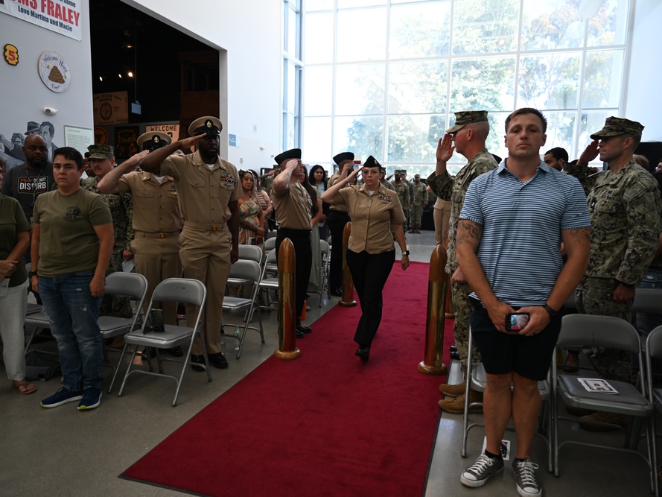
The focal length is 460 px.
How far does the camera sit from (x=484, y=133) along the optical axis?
10.1 feet

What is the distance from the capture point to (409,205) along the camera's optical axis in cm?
1441

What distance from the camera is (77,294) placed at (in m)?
3.06

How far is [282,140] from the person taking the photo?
632 inches

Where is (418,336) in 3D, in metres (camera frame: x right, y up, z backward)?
(0.92, -0.93, -4.90)

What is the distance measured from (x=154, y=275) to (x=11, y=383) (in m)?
1.31

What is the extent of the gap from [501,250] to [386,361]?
87.1 inches

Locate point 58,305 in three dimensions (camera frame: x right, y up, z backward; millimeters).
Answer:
(-1855, -385, -3112)

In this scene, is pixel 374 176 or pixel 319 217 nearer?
pixel 374 176

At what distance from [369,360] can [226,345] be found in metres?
1.40

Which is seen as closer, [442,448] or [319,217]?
[442,448]

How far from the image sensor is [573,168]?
4.38 m

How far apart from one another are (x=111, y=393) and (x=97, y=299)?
2.44 feet

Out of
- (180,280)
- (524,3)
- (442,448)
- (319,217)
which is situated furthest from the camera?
(524,3)

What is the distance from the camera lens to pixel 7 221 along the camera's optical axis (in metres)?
3.23

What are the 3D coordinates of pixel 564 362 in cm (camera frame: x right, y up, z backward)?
(201, -98, -404)

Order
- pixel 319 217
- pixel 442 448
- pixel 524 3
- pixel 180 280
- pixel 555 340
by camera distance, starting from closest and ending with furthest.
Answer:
pixel 555 340, pixel 442 448, pixel 180 280, pixel 319 217, pixel 524 3

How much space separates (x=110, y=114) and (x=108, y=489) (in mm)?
12592

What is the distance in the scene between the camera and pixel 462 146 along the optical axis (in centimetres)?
309

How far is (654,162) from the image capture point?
10918 millimetres

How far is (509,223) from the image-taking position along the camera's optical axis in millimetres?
2147

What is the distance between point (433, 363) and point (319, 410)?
118 cm

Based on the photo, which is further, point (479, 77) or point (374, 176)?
point (479, 77)
